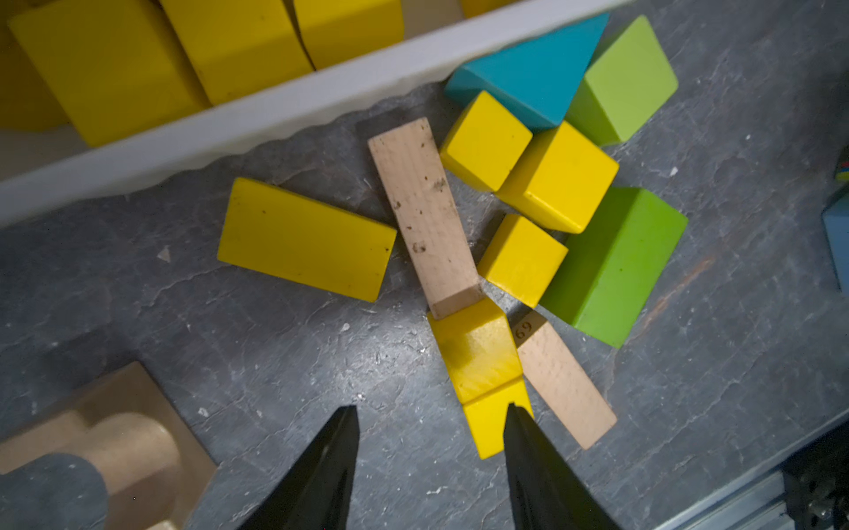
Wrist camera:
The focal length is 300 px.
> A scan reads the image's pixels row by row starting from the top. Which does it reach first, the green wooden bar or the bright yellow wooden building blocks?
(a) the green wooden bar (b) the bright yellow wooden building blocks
a
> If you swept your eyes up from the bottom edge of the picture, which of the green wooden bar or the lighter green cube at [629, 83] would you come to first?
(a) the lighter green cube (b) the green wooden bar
b
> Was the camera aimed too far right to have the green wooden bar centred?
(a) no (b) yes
a
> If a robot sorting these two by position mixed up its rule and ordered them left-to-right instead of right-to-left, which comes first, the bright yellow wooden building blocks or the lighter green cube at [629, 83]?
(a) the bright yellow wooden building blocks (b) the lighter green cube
a
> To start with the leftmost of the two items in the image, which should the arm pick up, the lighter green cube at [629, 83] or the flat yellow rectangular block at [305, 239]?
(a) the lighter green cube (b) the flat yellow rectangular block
b
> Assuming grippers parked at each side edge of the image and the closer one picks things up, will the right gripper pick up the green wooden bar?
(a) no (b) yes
b
